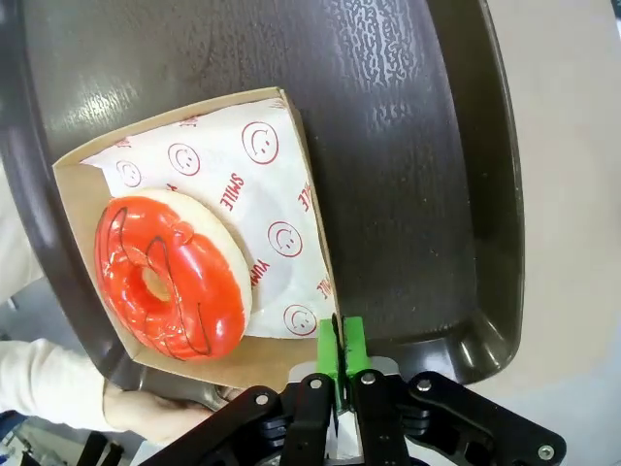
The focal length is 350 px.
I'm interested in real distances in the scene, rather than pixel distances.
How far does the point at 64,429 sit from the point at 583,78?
4.568 metres

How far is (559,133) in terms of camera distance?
0.330m

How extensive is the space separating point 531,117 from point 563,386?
520 mm

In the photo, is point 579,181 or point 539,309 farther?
point 539,309

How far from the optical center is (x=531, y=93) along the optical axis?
320 mm

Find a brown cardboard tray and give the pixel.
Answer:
(195, 106)

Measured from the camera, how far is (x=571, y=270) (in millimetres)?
395

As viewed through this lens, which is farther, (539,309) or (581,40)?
(539,309)

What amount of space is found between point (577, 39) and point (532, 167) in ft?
0.580

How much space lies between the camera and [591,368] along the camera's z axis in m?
0.463

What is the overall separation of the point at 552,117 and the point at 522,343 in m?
0.331

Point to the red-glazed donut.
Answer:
[170,277]

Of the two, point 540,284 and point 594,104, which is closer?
point 594,104

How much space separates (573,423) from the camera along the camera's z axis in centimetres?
57.2

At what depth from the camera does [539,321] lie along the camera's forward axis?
0.435 meters

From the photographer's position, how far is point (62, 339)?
2.054 meters

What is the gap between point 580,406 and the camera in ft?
1.773

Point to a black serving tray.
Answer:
(408, 146)

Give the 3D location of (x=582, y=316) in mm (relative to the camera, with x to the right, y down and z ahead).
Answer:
(423, 121, 420)

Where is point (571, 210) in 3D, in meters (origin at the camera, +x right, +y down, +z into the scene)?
(0.335, -0.036, 0.363)
